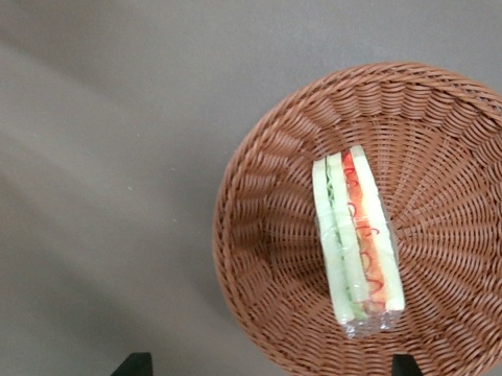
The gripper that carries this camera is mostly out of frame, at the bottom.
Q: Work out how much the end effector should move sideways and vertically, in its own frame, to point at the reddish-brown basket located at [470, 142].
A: 159 mm right, then 96 mm up.
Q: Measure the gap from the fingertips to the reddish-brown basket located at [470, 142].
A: Approx. 280 mm.
